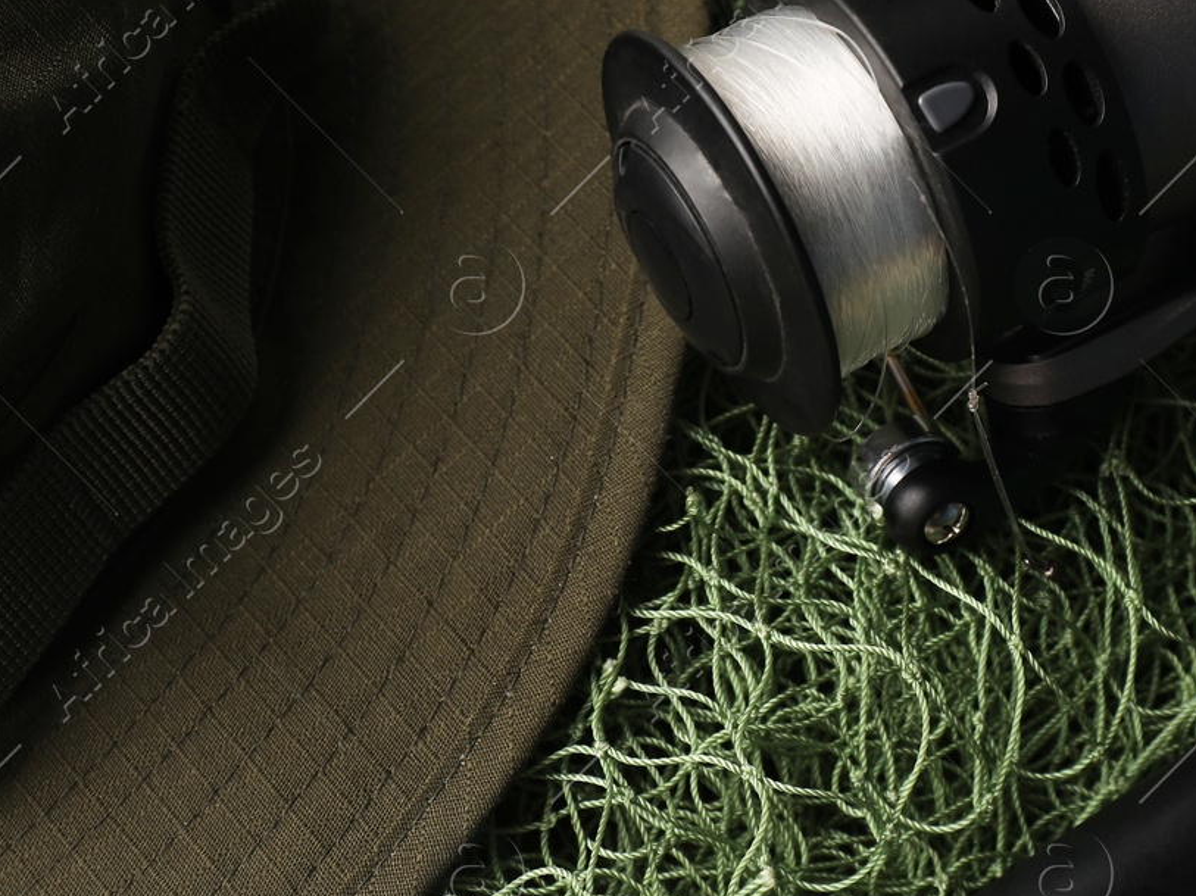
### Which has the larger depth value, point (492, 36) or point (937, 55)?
point (492, 36)

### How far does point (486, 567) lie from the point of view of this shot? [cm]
36.6 cm

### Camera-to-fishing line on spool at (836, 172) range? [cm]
31.8 cm

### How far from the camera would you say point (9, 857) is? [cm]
35.1 cm

